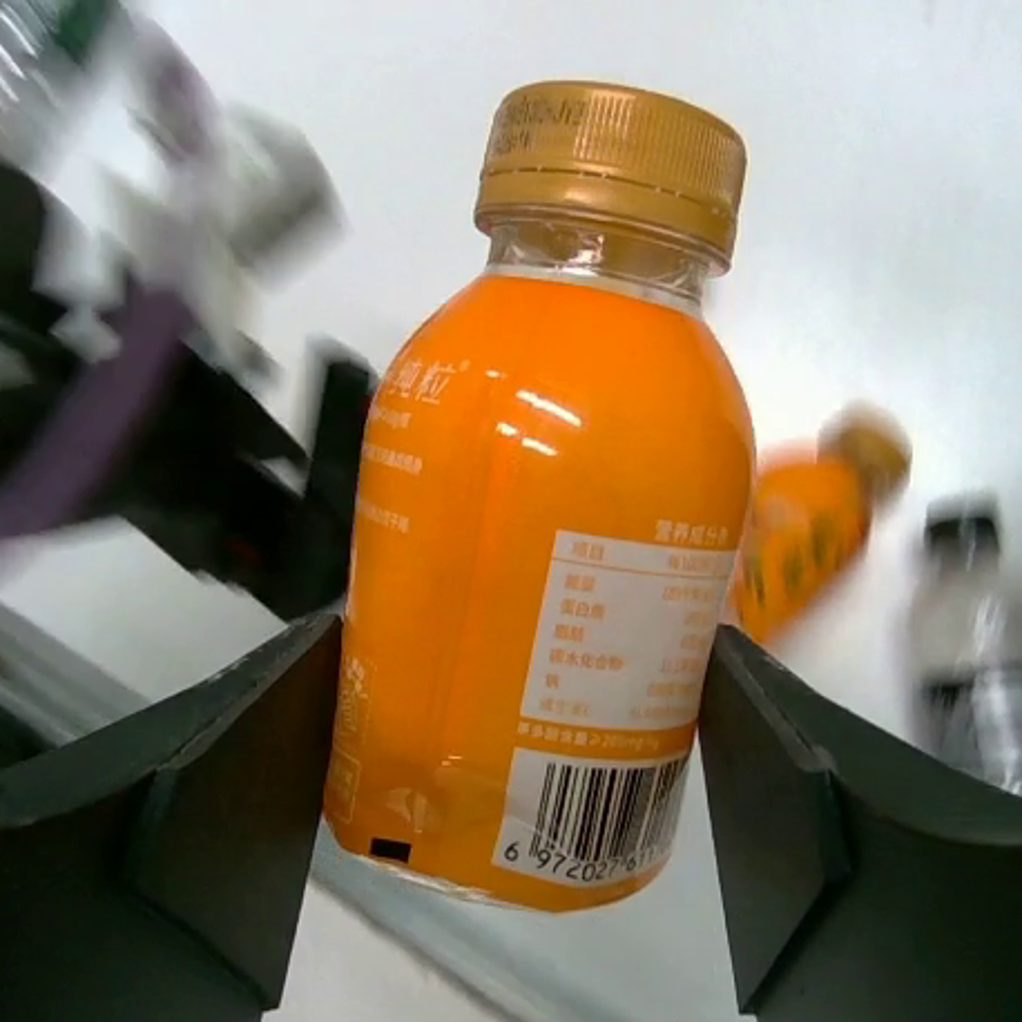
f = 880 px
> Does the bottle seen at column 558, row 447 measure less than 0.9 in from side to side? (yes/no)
no
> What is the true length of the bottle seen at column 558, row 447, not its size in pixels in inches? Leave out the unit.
4.1
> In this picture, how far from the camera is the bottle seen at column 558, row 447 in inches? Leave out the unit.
4.1
